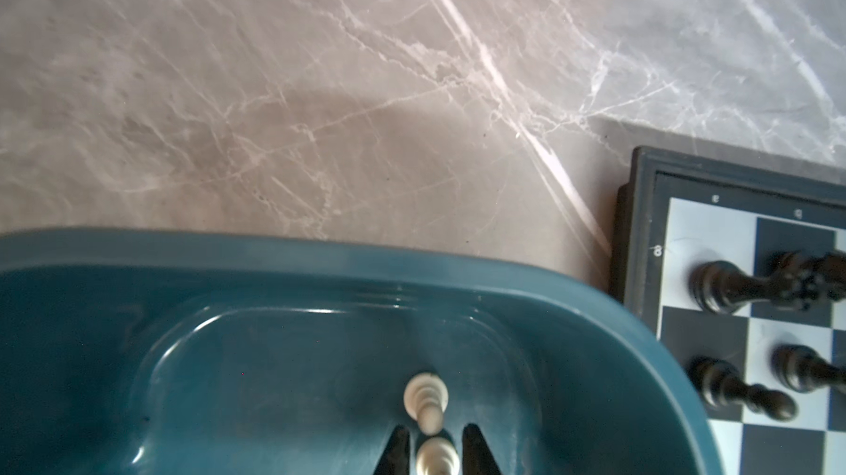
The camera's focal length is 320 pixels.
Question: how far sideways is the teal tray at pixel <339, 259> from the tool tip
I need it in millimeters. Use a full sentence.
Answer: Measured sideways from the fingers, the position of the teal tray at pixel <339, 259> is 16 mm to the left.

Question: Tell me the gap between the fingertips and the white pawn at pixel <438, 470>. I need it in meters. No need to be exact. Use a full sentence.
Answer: The straight-line distance between the gripper tips and the white pawn at pixel <438, 470> is 0.02 m.

